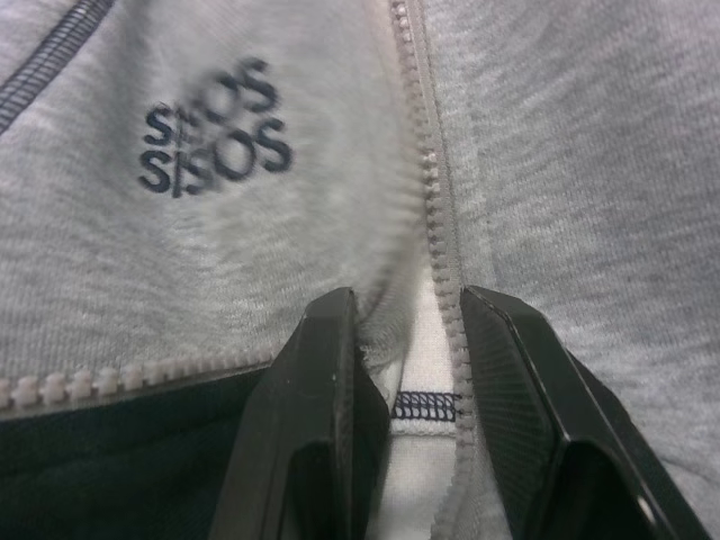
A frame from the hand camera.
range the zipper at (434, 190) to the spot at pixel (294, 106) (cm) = 3.8
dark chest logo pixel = (214, 124)
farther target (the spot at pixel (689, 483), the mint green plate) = Not in this picture.
